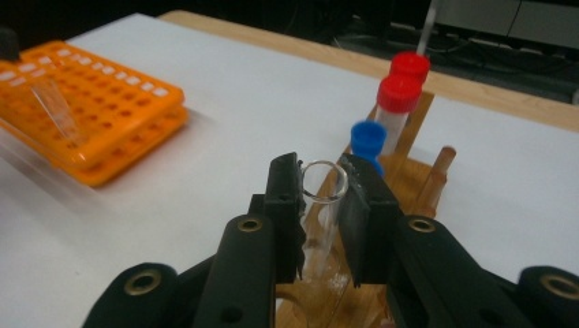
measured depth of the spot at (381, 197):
7.7 cm
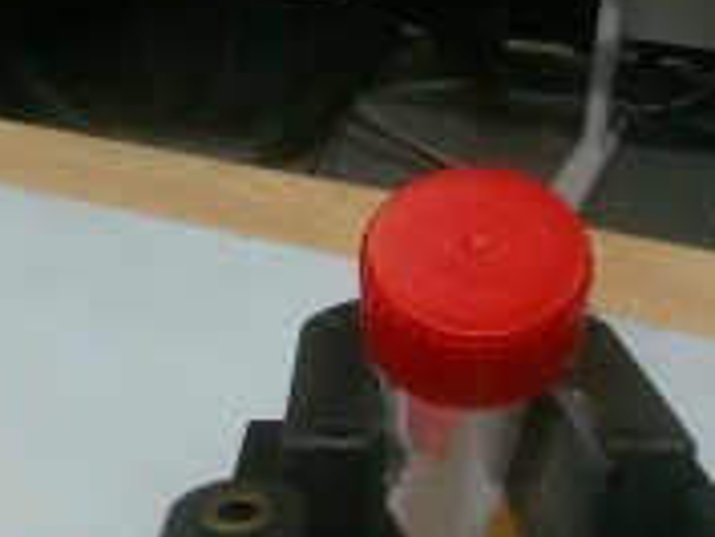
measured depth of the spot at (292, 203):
50.6 cm
